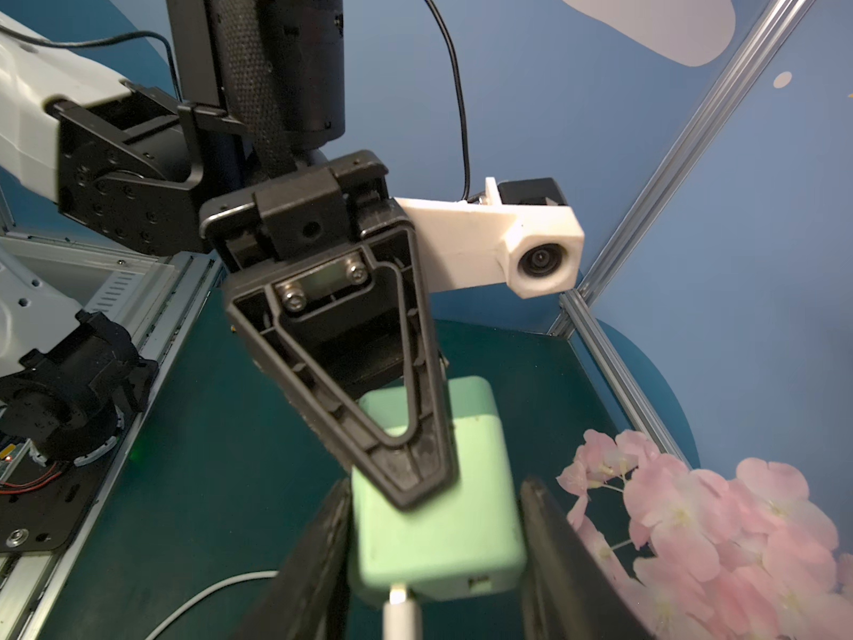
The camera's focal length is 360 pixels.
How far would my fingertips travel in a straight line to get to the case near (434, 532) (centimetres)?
1.3 centimetres.
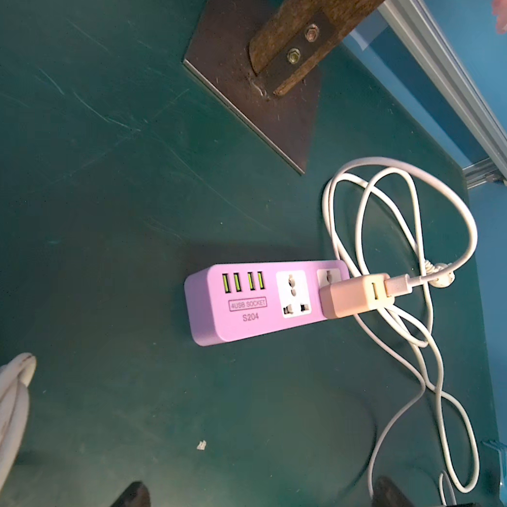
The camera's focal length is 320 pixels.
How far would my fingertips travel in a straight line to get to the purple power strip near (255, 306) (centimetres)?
14.0 centimetres.
